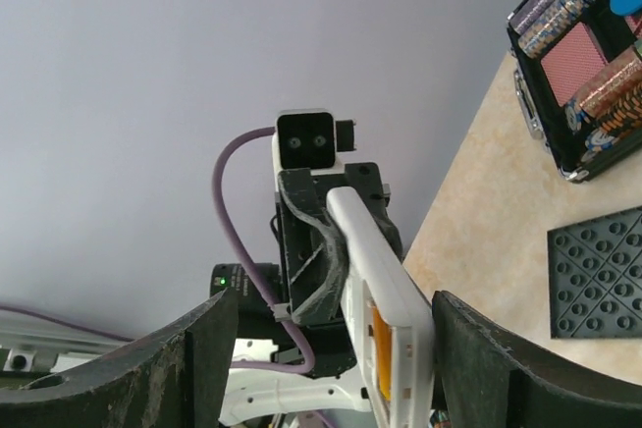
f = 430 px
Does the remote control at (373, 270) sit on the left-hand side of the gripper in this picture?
No

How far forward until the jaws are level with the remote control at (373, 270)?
0.7 centimetres

